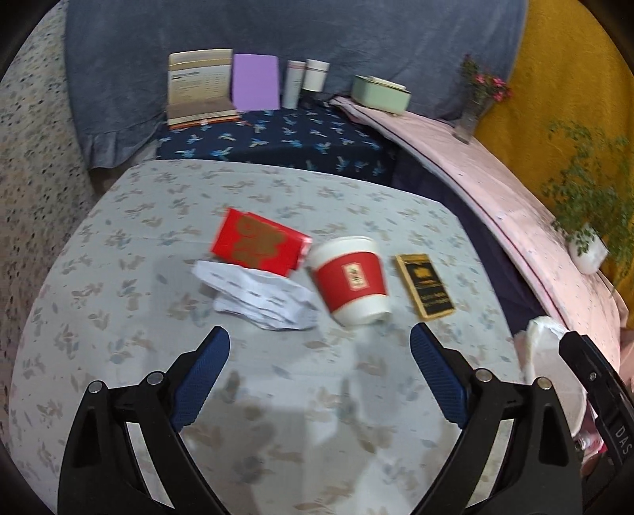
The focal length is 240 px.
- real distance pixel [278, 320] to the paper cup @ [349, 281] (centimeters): 8
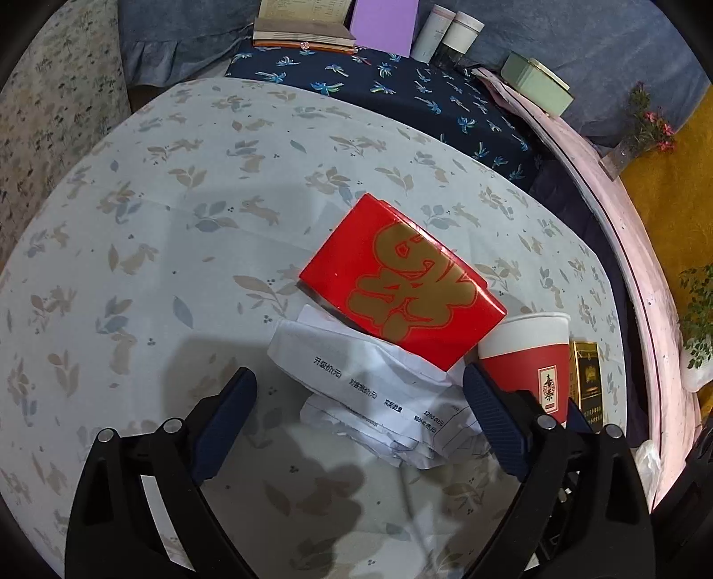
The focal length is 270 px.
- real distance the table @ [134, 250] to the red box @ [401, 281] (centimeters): 16
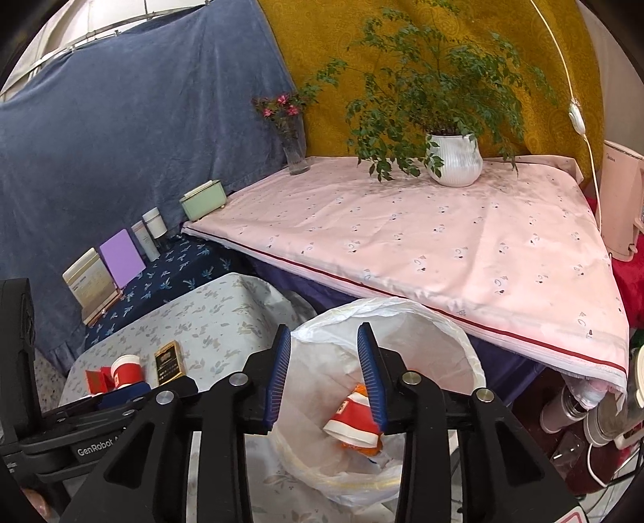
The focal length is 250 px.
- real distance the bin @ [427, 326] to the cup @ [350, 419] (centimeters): 20
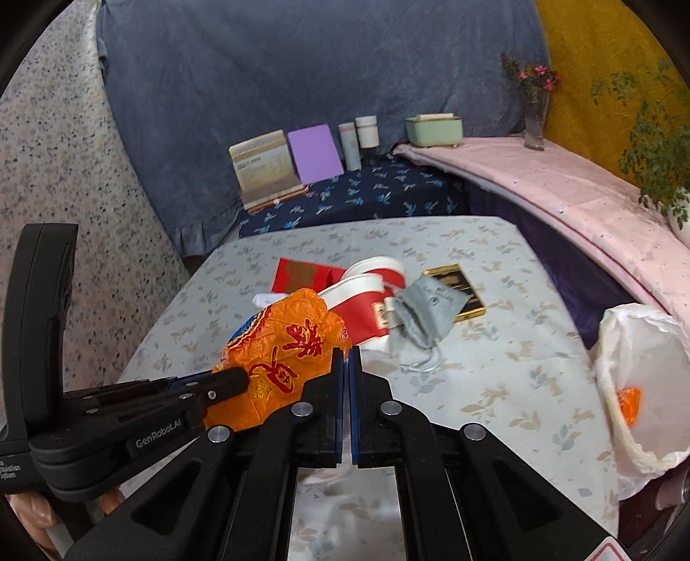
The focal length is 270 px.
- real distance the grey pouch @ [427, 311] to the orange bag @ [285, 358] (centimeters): 19
